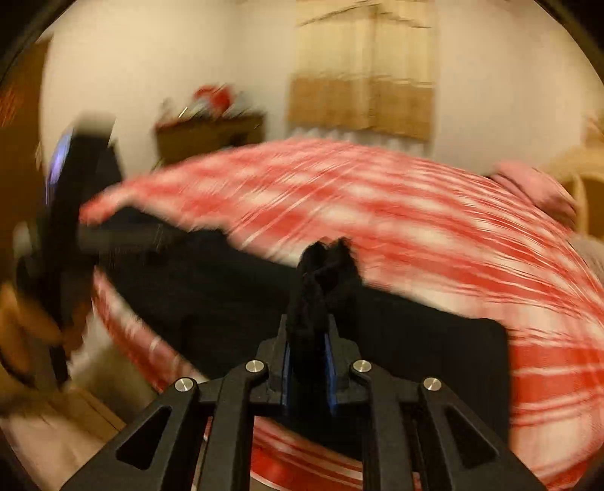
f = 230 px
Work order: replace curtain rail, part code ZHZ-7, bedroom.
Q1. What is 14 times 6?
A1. 14 times 6 is 84.

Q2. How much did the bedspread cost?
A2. Can't tell from the photo

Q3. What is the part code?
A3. ZHZ-7

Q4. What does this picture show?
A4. A black gripper holds up part of a dark garment lying on a bed with a red and white checked cover, with another handheld device at the left.

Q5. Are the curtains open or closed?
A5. Closed

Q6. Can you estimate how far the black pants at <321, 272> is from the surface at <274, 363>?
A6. Looks like 3.5 inches.

